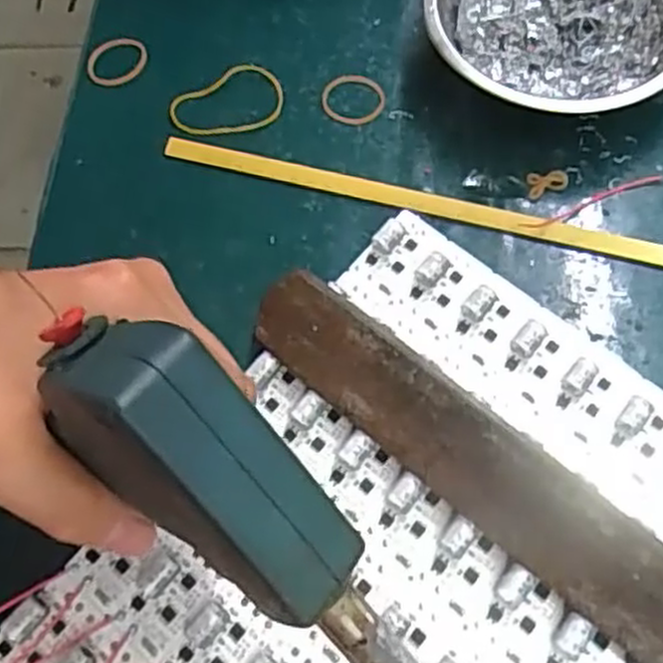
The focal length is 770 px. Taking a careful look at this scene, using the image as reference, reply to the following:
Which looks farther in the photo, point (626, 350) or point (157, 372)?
point (626, 350)

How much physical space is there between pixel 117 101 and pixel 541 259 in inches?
8.95

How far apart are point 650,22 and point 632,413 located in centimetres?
19.8

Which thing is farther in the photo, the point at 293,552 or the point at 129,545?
the point at 129,545

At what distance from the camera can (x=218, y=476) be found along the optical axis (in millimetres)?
187

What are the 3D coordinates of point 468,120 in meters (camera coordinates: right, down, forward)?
(0.067, -0.103, 0.364)

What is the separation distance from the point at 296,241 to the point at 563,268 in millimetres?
121

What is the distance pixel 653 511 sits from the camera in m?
0.290

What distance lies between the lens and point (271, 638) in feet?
0.953

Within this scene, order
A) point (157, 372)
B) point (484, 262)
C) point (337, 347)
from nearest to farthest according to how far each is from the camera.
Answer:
point (157, 372)
point (337, 347)
point (484, 262)

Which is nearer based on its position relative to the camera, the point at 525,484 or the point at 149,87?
the point at 525,484

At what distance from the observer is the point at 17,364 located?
218 mm

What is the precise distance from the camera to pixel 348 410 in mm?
304

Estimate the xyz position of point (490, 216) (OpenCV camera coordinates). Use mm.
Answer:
(72, -52, 340)

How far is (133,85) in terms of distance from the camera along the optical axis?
396 mm

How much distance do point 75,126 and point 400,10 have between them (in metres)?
0.179

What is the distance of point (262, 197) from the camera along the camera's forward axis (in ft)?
1.182

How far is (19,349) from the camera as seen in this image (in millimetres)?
218

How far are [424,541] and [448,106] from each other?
203 millimetres

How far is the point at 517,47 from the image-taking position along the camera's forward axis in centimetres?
36.8

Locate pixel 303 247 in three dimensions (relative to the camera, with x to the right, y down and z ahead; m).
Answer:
(-0.012, -0.038, 0.349)

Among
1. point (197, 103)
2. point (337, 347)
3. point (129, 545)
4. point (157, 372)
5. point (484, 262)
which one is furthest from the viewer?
point (197, 103)

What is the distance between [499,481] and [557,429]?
43 mm
